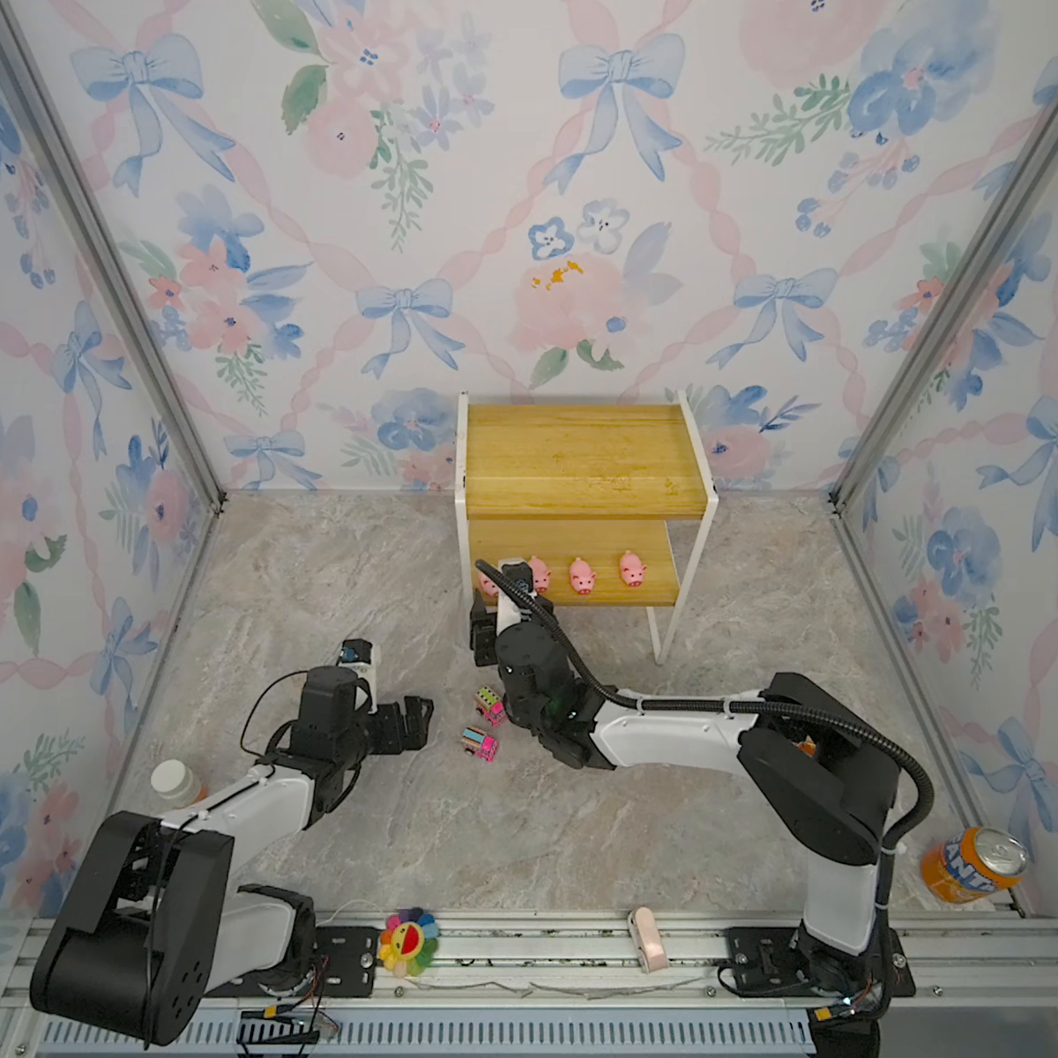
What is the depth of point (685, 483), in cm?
79.1
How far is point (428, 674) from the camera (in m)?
1.00
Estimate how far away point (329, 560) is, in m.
1.13
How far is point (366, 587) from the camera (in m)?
1.10
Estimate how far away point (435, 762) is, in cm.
91.0
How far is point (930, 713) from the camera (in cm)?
100.6
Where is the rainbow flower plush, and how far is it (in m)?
(410, 939), 0.763 m
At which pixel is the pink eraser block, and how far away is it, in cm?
(656, 957), 74.1 cm
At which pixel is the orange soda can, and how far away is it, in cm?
(981, 861), 72.2 cm
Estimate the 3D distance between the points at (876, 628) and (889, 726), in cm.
18.8
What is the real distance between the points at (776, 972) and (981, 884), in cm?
24.7
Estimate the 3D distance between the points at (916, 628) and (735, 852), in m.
0.51
